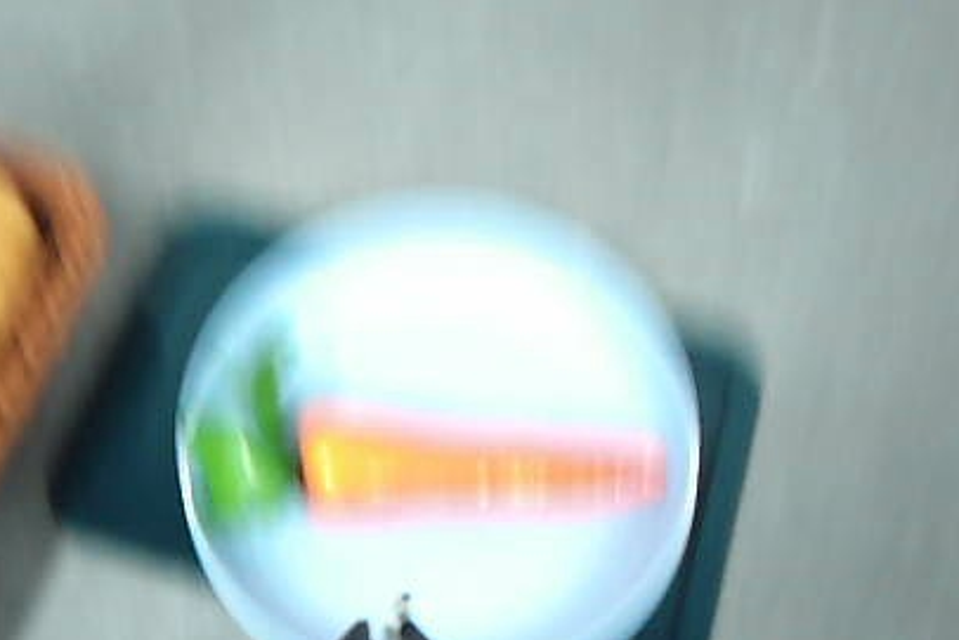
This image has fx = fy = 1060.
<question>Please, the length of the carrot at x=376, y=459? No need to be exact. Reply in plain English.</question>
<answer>Around 14 cm, longest side.</answer>
